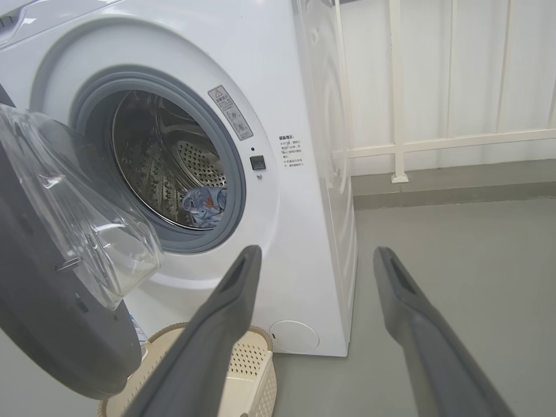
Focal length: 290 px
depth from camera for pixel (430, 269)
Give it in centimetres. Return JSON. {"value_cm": 79.6}
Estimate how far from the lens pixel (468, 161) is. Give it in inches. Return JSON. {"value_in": 49.5}
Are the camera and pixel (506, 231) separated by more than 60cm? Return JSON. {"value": true}
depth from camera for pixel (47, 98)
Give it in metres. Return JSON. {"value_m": 0.528}
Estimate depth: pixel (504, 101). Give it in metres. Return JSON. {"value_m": 1.067}
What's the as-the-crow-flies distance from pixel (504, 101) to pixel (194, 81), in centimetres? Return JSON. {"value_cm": 122.9}
